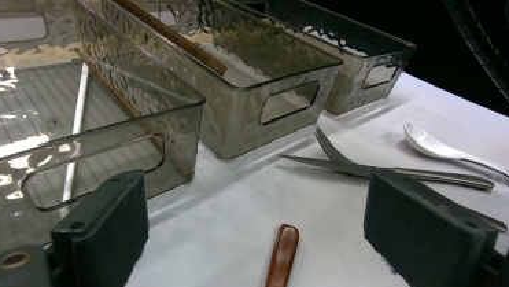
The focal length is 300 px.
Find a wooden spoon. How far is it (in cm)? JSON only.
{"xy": [279, 271], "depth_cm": 19.5}
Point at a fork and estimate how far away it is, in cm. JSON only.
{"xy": [331, 151], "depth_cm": 29.8}
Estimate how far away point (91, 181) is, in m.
0.231
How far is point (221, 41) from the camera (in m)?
0.466
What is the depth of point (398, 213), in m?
0.083
